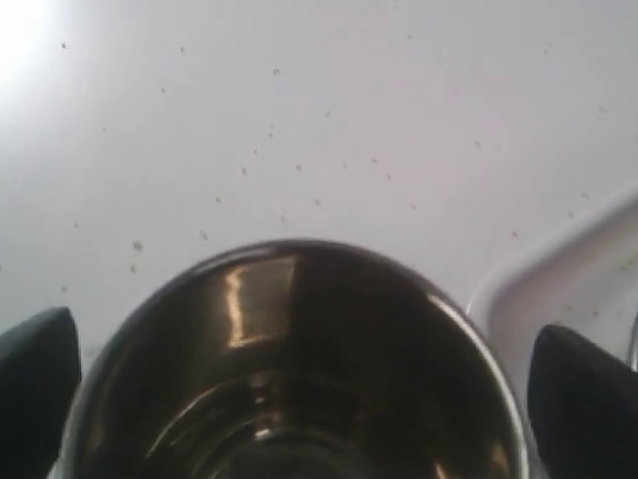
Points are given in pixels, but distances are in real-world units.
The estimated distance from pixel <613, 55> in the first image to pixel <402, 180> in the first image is 5.1 inches.
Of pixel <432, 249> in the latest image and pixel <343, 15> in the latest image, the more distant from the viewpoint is pixel <343, 15> in the latest image.
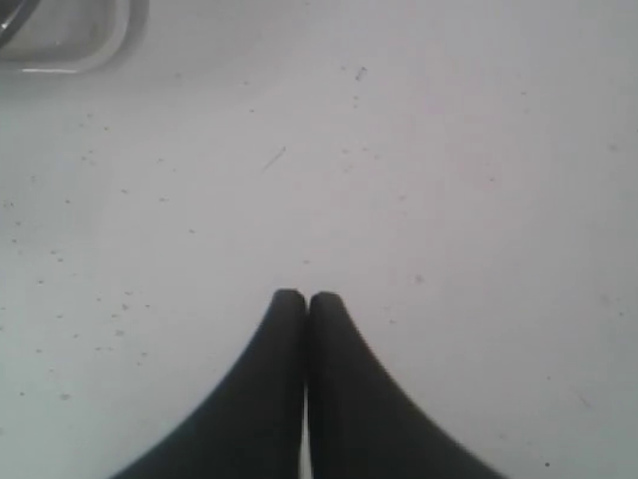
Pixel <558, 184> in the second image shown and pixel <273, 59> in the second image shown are 6.8 inches apart.
